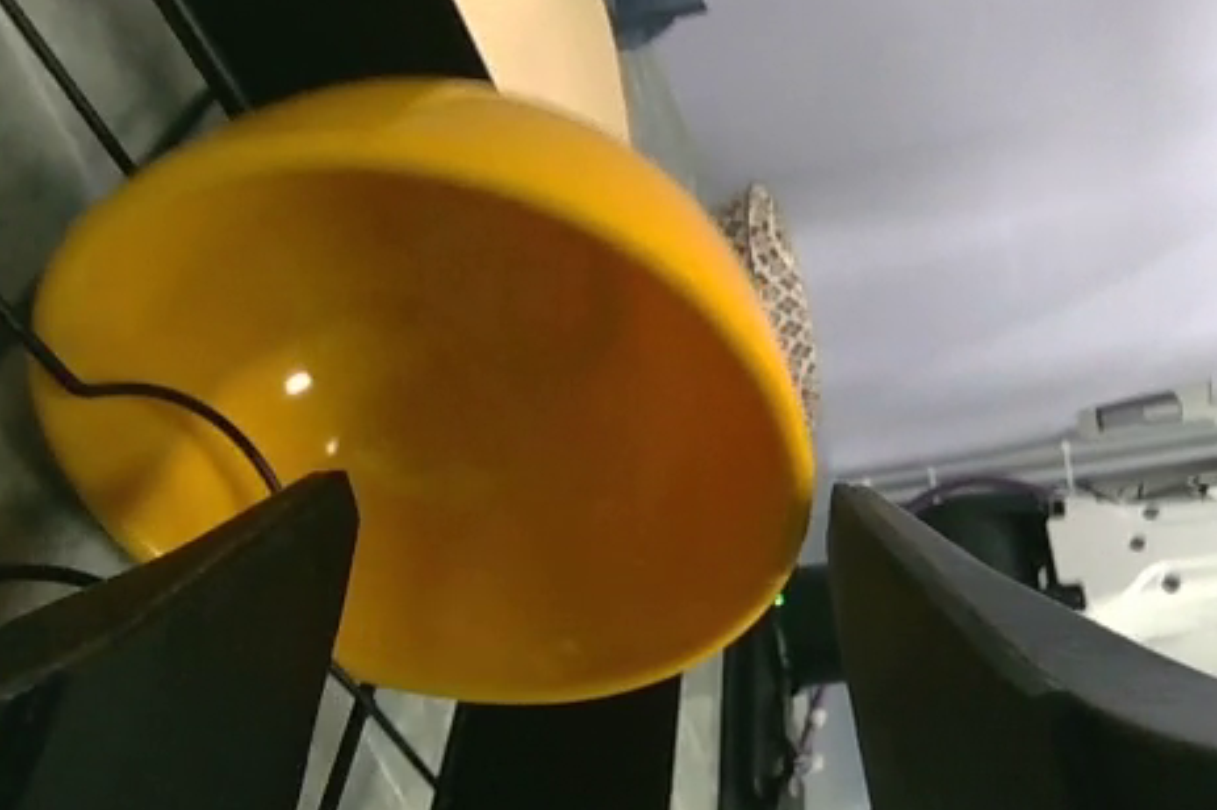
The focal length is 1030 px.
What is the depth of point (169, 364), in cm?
15.8
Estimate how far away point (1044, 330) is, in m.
0.772
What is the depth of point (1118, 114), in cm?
63.6
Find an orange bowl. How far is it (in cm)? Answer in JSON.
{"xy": [437, 293], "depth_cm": 17.4}
